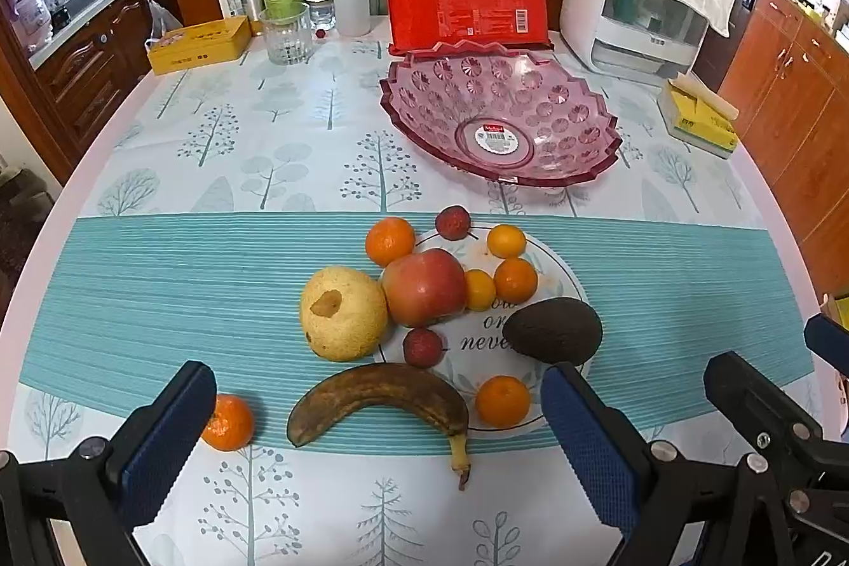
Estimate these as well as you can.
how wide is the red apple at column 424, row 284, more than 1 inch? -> yep
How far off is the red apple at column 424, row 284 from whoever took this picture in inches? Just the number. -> 11.2
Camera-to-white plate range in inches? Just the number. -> 12.1
